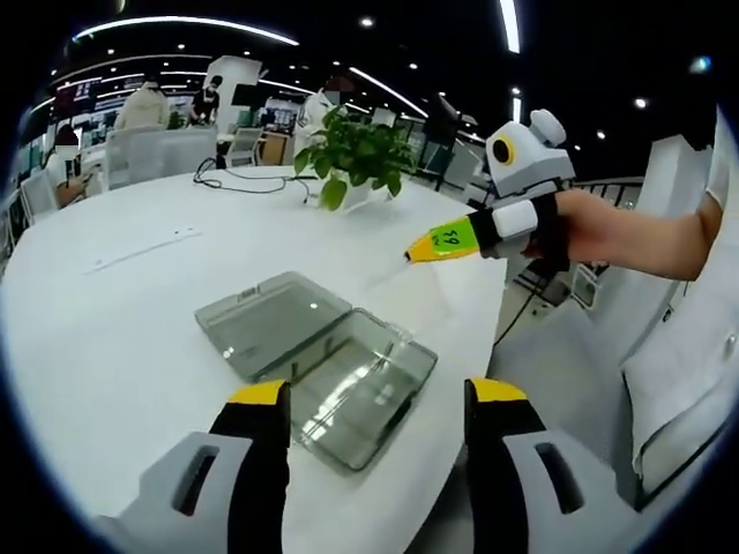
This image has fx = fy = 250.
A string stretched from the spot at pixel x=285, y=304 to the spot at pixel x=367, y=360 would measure 123 millimeters.
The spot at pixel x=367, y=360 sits 280 millimeters from the camera.
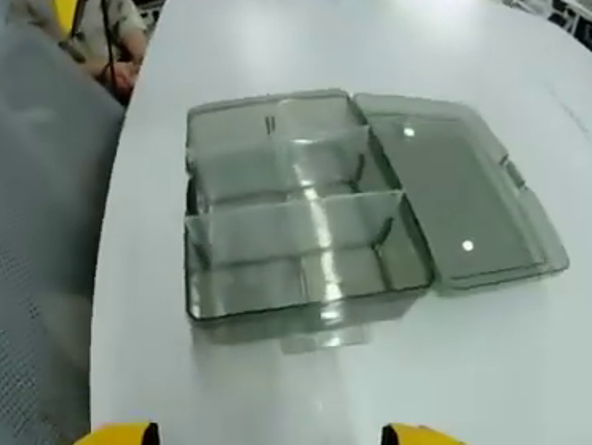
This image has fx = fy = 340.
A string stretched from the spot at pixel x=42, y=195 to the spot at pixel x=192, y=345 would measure 167 millimeters.
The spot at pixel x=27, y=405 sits 122 millimeters from the camera.
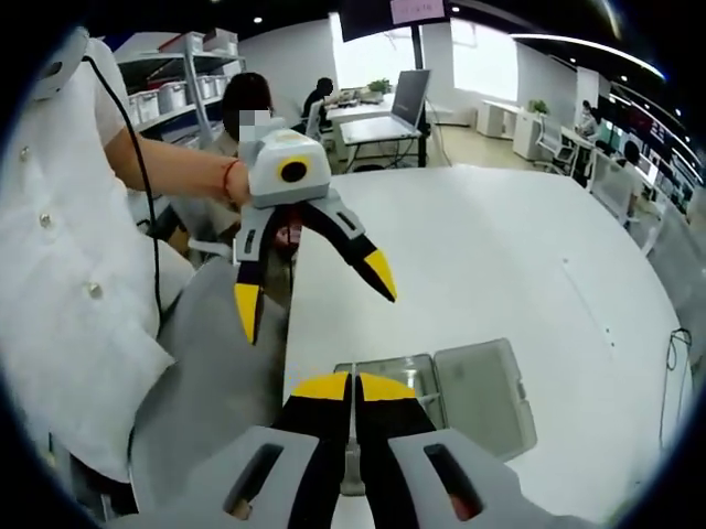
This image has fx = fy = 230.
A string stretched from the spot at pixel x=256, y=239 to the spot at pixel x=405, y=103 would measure 851 millimeters.
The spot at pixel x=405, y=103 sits 710 millimeters from the camera.
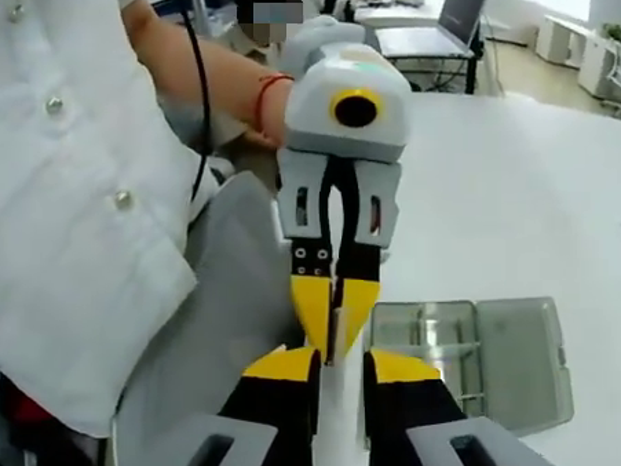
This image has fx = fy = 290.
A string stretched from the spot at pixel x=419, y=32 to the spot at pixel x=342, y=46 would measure 929 millimeters.
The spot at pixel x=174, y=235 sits 217 millimeters from the camera.
